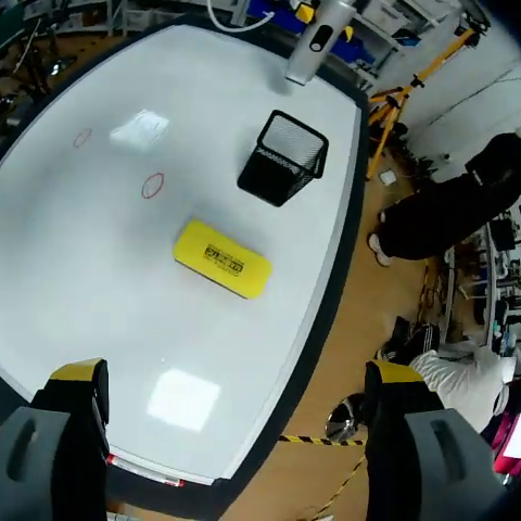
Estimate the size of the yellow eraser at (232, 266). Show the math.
True span ≈ 11.0 cm
Endpoints: (180, 236), (265, 285)
Apparent span = √((265 − 180)² + (285 − 236)²) = 98 px
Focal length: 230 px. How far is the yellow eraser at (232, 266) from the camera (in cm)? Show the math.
Depth = focal length × true span / apparent span = 230 × 11.0 / 98 = 25.8 cm
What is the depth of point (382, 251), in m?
1.33
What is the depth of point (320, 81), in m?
0.43
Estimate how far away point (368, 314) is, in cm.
130.2
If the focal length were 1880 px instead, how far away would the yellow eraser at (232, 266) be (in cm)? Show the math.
Depth = focal length × true span / apparent span = 1880 × 11.0 / 98 = 211.0 cm
